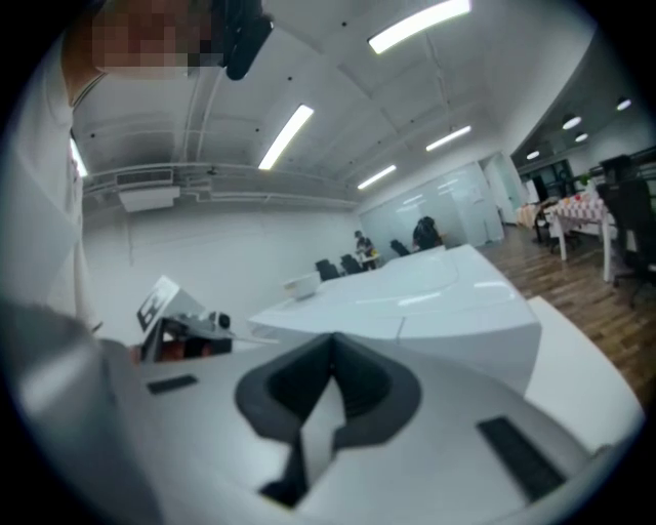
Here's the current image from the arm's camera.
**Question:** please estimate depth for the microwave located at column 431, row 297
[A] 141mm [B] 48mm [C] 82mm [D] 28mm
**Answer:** [A]

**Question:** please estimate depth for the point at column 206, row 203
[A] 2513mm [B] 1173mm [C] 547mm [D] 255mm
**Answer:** [A]

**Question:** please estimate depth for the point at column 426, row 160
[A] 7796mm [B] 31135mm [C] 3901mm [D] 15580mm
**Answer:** [C]

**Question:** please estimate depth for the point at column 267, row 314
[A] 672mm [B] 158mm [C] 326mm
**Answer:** [C]

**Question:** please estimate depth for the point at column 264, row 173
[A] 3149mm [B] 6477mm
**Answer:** [A]

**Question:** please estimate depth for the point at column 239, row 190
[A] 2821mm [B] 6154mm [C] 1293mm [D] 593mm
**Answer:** [A]

